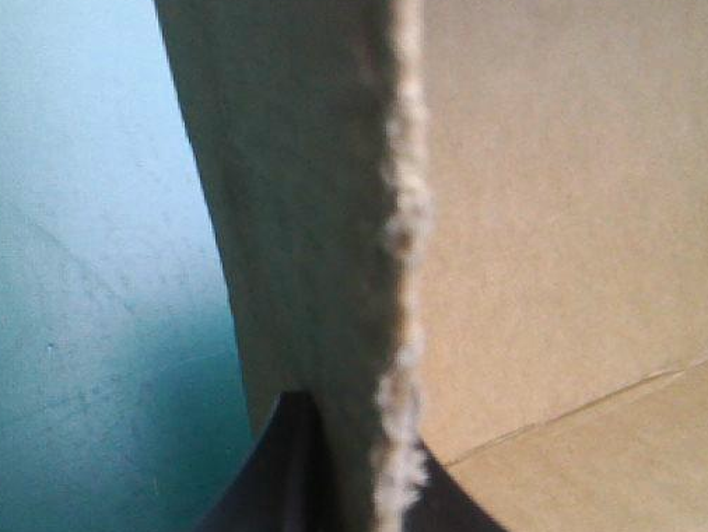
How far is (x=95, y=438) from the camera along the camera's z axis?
0.30m

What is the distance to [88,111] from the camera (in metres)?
0.34

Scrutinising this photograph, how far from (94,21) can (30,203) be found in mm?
104

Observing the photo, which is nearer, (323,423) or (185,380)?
(323,423)

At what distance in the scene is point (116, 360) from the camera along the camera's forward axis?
0.31 m

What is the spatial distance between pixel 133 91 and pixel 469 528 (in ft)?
1.06

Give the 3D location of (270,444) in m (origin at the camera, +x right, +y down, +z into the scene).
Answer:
(-0.012, 0.025, 0.096)

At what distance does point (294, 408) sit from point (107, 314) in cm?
23.6

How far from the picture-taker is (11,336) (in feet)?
0.99

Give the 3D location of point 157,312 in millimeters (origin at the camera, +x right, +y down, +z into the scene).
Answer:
(-93, 22, 326)

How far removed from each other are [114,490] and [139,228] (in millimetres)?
120

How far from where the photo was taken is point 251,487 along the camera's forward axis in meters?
0.09

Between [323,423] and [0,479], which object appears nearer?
[323,423]

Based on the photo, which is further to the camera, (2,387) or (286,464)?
(2,387)

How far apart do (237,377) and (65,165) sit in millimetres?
131

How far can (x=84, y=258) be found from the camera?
1.053 feet

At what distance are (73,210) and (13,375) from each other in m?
0.08

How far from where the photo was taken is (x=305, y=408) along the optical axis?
0.351 ft

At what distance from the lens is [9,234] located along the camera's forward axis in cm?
31.2

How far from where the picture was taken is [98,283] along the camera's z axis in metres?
0.32

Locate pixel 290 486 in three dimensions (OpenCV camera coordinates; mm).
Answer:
(-8, 27, 85)
